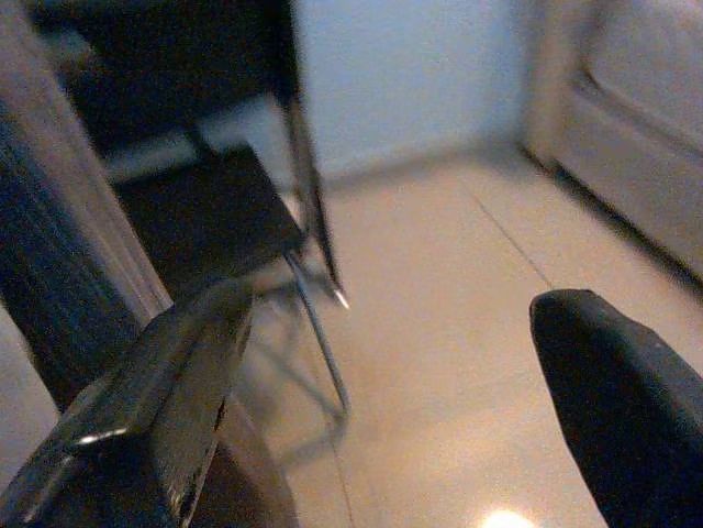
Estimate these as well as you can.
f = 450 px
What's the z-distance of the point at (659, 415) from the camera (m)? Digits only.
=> 0.062
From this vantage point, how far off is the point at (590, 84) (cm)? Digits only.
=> 103.2
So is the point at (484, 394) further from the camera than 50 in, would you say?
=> Nope.
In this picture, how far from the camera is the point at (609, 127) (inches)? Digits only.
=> 39.9
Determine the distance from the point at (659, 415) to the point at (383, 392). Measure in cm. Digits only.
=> 81.9
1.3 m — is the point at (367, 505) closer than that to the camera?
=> Yep.
